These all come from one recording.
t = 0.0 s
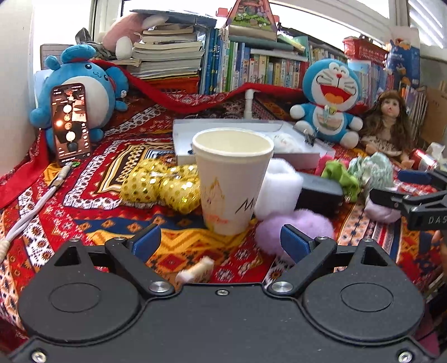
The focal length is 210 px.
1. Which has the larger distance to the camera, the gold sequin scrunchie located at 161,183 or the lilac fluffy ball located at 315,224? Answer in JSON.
{"answer": "gold sequin scrunchie"}
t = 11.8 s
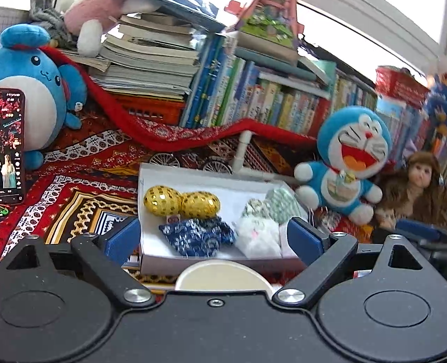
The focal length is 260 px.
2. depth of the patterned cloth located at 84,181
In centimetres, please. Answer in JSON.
{"answer_cm": 39.6}
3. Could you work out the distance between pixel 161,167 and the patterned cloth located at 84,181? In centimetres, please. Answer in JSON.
{"answer_cm": 14.1}
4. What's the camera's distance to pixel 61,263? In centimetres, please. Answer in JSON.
{"answer_cm": 8.4}
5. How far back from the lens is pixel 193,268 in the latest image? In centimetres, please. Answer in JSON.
{"answer_cm": 19.3}
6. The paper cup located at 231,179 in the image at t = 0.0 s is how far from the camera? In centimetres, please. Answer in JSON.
{"answer_cm": 18.0}
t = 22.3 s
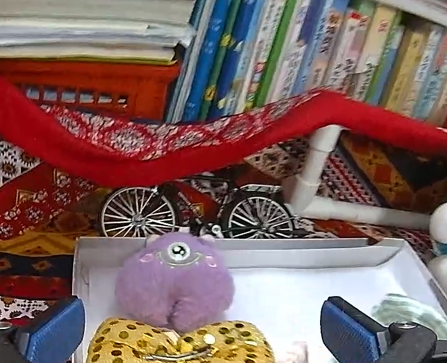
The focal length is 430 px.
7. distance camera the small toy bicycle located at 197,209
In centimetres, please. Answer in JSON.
{"answer_cm": 38.1}
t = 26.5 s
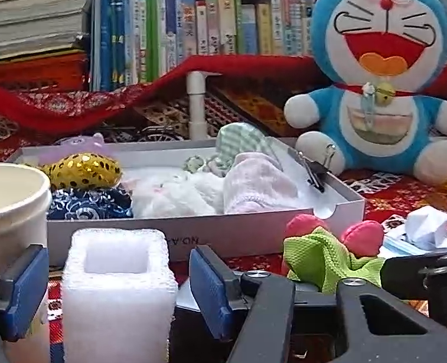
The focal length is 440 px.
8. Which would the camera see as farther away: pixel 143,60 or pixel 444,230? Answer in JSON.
{"answer": "pixel 143,60"}
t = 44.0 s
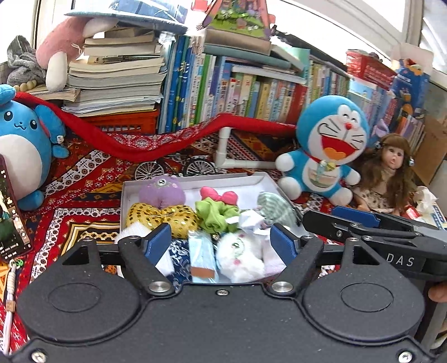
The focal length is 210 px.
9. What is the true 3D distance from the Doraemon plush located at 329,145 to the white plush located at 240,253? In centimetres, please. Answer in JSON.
{"answer_cm": 28.0}
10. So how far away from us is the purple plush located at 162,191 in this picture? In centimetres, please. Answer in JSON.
{"answer_cm": 34.8}
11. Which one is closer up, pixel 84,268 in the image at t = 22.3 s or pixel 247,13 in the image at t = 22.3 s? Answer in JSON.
{"answer": "pixel 84,268 in the image at t = 22.3 s"}
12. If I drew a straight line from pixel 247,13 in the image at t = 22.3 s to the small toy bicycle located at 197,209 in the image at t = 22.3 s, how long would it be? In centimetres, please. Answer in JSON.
{"answer_cm": 17.6}
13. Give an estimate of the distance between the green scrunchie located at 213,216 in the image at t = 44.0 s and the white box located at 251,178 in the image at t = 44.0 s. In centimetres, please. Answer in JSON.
{"answer_cm": 19.2}
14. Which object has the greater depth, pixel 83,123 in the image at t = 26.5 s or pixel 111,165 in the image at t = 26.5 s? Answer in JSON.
{"answer": "pixel 83,123 in the image at t = 26.5 s"}
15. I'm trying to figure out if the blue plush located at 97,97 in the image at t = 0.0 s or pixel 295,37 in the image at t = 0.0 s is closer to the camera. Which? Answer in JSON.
{"answer": "blue plush located at 97,97 in the image at t = 0.0 s"}
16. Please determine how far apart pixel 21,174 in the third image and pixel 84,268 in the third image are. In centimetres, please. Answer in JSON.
{"answer_cm": 11.6}
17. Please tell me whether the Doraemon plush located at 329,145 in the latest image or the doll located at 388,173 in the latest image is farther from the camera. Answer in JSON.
{"answer": "doll"}
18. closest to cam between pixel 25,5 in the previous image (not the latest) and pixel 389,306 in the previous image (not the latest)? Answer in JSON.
{"answer": "pixel 389,306 in the previous image (not the latest)"}
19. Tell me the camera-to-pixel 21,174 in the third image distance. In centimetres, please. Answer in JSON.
{"answer_cm": 34.7}
